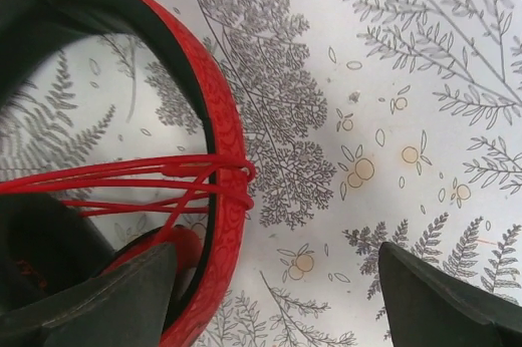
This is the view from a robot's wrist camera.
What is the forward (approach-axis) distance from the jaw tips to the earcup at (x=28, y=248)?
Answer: The earcup at (x=28, y=248) is 19 millimeters ahead.
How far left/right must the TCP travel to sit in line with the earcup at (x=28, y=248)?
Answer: 115 millimeters to the left to line up with the earcup at (x=28, y=248).
